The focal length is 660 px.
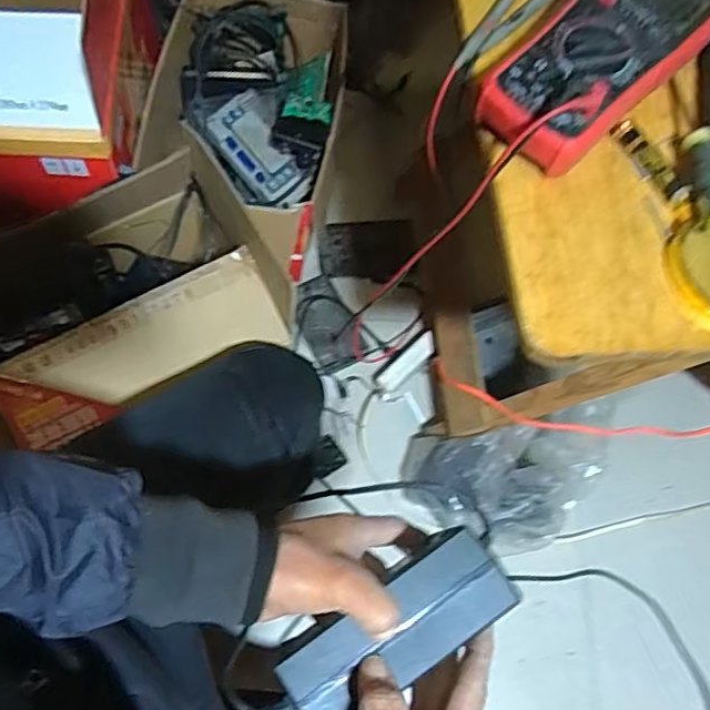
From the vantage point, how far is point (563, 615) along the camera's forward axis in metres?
0.91

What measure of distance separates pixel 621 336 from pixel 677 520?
64.3cm

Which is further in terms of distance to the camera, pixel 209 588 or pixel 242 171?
pixel 242 171

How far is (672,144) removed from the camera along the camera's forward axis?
535 millimetres

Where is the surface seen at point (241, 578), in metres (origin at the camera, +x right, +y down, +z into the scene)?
(-0.066, 0.130, 0.365)

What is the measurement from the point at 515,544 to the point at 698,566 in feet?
0.94

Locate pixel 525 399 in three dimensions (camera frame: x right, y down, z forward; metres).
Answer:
(0.212, 0.060, 0.859)

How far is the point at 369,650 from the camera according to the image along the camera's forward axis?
0.38 meters

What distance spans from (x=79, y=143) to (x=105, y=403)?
35.0 centimetres

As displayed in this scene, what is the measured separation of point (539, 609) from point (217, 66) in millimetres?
936

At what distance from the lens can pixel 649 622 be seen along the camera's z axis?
0.90 metres

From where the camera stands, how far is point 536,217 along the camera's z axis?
496 millimetres

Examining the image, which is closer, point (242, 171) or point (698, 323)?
point (698, 323)

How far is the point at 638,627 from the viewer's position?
89.4 cm

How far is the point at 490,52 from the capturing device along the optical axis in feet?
1.82

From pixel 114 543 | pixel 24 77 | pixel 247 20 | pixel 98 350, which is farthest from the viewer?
pixel 247 20

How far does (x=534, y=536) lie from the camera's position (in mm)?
889

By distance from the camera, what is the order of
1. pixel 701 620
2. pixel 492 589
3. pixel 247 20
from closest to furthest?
pixel 492 589
pixel 701 620
pixel 247 20

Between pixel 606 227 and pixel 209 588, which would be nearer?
pixel 209 588

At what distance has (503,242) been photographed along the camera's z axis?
0.49 meters

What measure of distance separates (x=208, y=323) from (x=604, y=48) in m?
0.42

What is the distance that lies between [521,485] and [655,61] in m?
0.48

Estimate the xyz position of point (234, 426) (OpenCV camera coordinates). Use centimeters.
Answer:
(-10.9, 6.5, 58.0)
